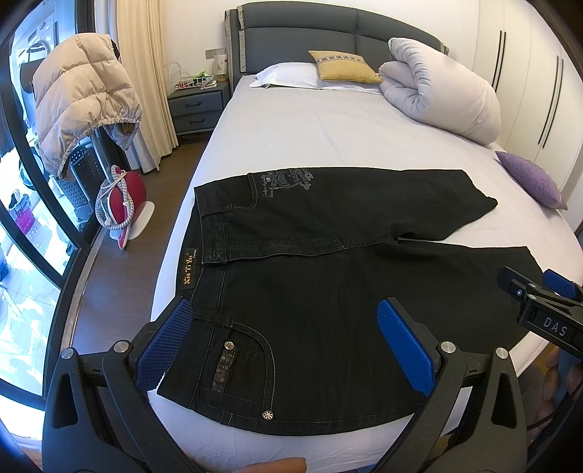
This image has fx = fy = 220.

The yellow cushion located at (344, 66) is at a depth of 0.997m.
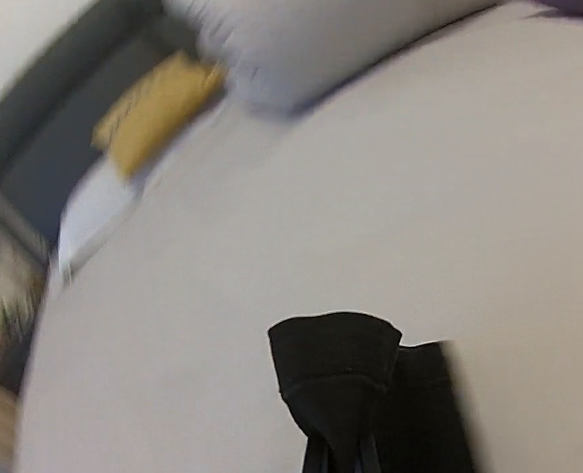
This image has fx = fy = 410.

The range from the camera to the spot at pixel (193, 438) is 0.309m.
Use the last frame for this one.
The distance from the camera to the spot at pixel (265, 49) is 0.631m.
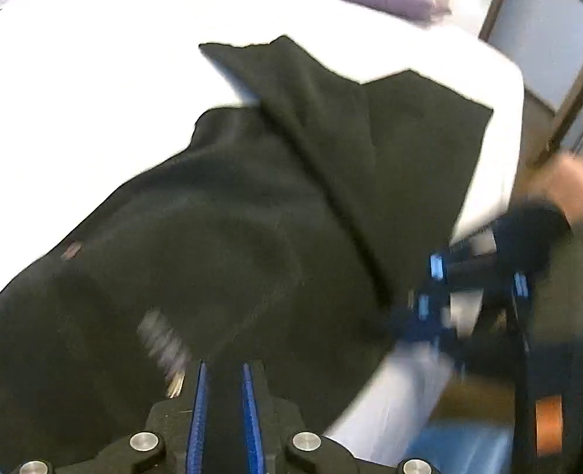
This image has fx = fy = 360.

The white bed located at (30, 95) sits 0.413m from the camera.
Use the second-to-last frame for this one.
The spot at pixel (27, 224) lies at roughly 1.430m from the camera.
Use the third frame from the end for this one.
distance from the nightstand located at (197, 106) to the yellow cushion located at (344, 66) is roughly 1.109m
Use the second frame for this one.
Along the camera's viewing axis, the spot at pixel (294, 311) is 0.345m out.
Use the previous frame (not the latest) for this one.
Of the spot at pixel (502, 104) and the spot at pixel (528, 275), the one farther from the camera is the spot at pixel (502, 104).
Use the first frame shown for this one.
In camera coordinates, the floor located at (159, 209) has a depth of 1.299m.
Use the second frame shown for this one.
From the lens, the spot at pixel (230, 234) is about 0.545m away.
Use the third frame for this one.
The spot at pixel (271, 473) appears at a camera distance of 0.064m.
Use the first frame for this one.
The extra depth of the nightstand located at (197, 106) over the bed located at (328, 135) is 0.781m.
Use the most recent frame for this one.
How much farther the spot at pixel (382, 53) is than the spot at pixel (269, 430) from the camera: 0.683m.
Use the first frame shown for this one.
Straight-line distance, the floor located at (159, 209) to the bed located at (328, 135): 1.175m.
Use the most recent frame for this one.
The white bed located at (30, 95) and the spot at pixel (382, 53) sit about 0.726m from each other.
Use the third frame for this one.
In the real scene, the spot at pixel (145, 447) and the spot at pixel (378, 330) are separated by 0.248m, point to point.
